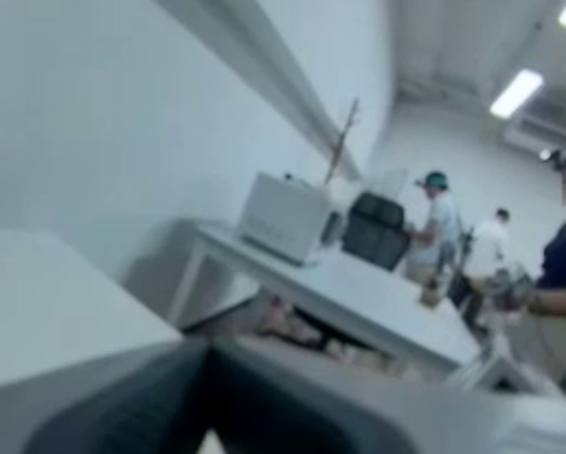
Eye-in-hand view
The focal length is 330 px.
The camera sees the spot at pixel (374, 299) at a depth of 110.4 cm.
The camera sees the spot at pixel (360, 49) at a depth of 210.5 cm.
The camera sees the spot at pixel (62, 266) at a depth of 42.3 cm.
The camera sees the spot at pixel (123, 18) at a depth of 61.1 cm.
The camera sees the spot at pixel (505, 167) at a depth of 506.5 cm.
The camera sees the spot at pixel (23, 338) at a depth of 26.5 cm.
